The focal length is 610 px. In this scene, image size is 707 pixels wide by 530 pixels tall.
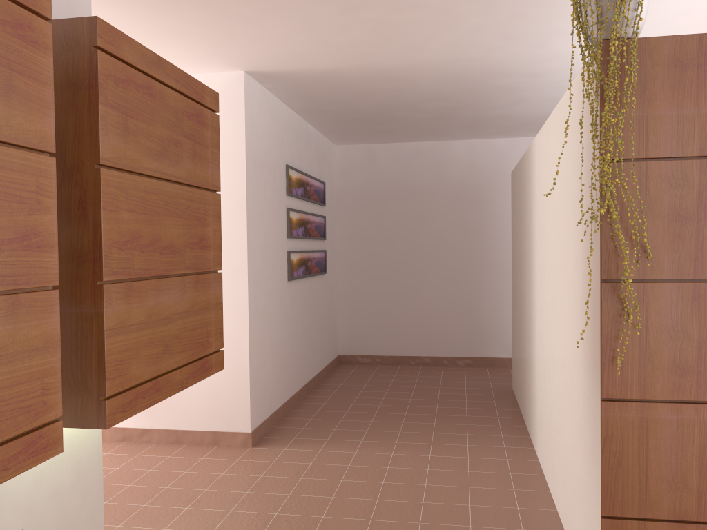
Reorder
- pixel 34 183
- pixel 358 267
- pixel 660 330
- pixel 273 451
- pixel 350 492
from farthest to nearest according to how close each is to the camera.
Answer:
pixel 358 267 → pixel 273 451 → pixel 350 492 → pixel 660 330 → pixel 34 183

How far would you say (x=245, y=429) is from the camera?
4098 millimetres

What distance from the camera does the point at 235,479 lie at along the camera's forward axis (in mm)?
3516

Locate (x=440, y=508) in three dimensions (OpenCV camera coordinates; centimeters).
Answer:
(44, 123, 309)

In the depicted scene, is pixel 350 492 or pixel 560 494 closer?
pixel 560 494

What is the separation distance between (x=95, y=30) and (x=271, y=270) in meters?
2.91

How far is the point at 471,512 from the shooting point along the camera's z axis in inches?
120

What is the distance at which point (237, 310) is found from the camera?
4081 millimetres

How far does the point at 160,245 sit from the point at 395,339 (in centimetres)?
502

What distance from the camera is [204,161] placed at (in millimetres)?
2485

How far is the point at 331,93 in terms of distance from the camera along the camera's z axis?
15.2ft

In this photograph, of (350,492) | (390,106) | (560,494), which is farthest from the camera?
(390,106)

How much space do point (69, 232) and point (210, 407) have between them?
2.57 meters

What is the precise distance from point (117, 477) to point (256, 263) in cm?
158

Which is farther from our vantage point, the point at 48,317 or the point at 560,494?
the point at 560,494

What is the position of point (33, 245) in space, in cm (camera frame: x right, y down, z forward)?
(-78, -5, 149)

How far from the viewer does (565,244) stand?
109 inches

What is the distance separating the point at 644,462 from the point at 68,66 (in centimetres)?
220

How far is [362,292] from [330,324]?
61cm

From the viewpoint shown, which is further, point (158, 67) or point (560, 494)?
point (560, 494)

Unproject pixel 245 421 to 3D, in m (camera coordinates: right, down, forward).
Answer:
(-0.72, 1.05, 4.10)

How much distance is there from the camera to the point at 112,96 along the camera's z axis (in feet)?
6.02

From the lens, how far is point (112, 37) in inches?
72.3
